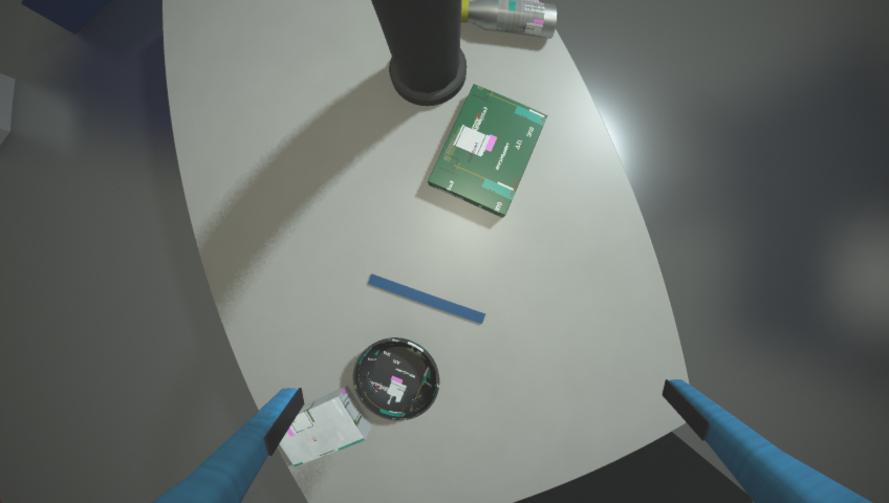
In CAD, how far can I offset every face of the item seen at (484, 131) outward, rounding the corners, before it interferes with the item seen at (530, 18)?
8.1cm.

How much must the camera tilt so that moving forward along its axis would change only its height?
2°.

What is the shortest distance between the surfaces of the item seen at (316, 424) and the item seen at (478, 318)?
12.4cm.

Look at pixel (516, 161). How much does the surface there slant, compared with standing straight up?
90°.

